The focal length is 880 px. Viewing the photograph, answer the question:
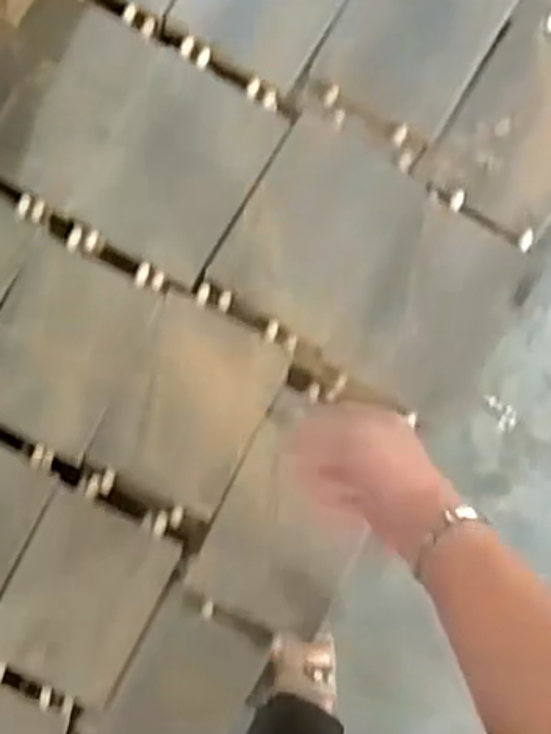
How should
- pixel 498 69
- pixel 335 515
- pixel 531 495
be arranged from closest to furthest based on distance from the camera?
pixel 335 515
pixel 498 69
pixel 531 495

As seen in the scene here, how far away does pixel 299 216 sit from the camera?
777 mm

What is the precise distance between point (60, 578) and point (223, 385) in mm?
211

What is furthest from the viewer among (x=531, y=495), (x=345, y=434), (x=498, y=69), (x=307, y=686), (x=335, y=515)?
(x=531, y=495)

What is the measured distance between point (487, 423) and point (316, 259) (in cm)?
63.2

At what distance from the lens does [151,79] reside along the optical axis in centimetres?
77.2

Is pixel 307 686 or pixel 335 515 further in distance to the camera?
pixel 307 686

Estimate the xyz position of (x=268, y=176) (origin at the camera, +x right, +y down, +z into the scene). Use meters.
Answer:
(-0.010, -0.152, 0.777)

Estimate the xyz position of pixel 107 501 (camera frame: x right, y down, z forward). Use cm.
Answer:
(-14.1, 11.2, 72.4)

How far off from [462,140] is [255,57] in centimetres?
18.2

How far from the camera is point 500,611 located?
1.390ft

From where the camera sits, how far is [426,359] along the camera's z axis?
754 mm

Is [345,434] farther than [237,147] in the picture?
No

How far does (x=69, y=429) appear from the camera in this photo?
2.370ft

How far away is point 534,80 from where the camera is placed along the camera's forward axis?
2.680ft

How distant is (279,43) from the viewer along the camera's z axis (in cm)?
79.0

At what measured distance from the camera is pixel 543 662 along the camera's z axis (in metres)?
0.387

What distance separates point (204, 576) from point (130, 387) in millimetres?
170

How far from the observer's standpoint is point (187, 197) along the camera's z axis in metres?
0.763

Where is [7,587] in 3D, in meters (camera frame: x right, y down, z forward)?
(-0.223, 0.182, 0.695)

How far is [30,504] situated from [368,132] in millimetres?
411

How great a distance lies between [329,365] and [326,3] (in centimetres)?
28.7
